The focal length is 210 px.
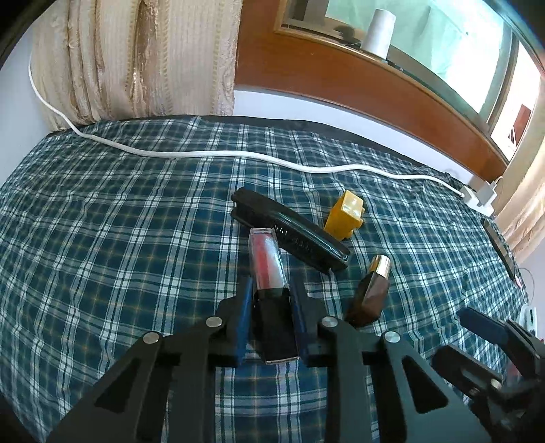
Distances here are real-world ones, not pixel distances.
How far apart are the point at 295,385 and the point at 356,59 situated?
16.05 inches

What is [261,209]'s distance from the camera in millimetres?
151

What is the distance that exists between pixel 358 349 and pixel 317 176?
7.94 inches

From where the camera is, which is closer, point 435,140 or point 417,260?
point 417,260

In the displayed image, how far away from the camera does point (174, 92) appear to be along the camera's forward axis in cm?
24.3

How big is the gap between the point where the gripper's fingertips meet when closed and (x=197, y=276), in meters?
0.048

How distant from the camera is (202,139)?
24.6cm

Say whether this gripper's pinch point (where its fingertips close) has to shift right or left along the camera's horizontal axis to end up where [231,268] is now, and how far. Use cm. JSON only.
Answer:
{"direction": "left", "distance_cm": 2.6}

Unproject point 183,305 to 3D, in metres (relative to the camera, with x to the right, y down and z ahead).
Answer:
(-0.055, 0.049, 0.119)

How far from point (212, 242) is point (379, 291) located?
12.8 centimetres

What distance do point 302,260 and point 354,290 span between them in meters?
0.048

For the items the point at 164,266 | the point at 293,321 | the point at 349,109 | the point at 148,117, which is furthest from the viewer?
the point at 349,109

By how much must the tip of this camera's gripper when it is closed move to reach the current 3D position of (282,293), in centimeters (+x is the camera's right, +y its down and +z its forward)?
(0.8, 0.1, -1.9)

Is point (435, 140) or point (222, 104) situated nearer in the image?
point (222, 104)

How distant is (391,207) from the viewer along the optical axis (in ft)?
0.750

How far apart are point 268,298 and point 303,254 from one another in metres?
0.053

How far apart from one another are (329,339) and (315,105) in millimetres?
354

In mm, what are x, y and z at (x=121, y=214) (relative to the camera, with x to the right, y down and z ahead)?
(-130, -12, 151)

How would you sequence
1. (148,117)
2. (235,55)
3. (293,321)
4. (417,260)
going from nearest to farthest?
(293,321), (417,260), (235,55), (148,117)

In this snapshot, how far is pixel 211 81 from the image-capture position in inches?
9.50

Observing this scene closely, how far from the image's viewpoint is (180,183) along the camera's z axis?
0.187 meters

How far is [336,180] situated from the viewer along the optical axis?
0.234m

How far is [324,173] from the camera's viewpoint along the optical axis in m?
0.237

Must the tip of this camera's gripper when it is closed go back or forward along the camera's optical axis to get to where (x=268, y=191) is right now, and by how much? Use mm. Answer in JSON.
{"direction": "forward", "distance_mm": 71}

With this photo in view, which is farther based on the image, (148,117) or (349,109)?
(349,109)

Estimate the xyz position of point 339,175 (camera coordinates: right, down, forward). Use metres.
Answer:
(0.087, -0.066, 0.244)

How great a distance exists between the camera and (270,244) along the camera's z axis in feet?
0.440
